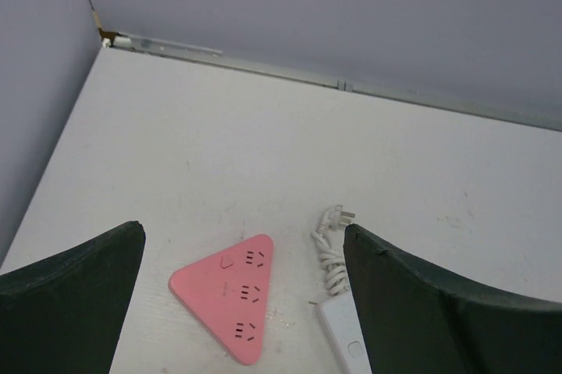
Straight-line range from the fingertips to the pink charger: 0.26 meters.
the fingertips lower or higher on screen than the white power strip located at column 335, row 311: Higher.
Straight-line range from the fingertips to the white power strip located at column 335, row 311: 0.33 meters.
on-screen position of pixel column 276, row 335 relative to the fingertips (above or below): Below.
